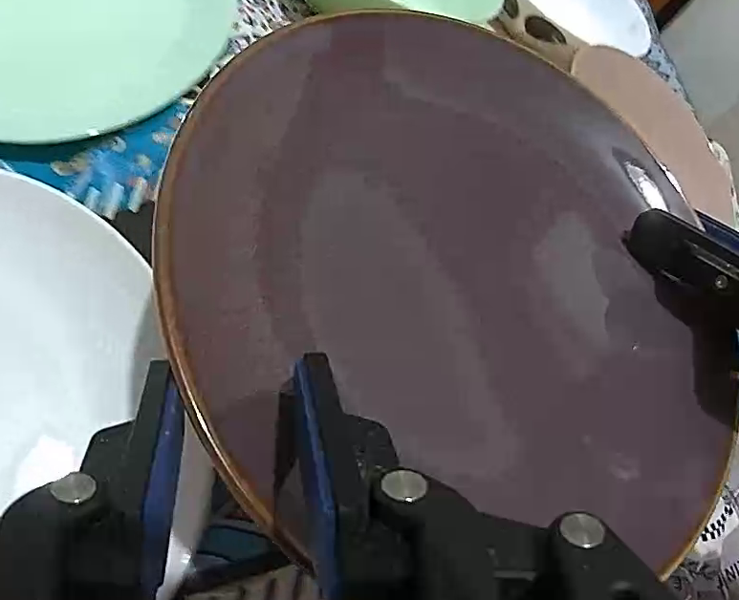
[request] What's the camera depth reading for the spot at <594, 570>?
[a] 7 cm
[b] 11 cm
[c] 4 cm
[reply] a
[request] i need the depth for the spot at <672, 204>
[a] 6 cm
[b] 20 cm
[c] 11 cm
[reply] b
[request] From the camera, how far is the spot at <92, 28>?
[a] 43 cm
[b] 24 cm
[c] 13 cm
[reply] b
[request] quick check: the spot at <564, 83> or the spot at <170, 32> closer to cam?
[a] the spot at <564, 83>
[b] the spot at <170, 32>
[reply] a
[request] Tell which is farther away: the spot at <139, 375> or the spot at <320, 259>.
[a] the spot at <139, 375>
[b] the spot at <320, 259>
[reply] a
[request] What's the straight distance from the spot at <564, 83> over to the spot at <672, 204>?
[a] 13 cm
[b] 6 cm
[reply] b
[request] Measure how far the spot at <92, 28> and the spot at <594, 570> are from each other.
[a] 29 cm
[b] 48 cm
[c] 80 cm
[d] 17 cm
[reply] a
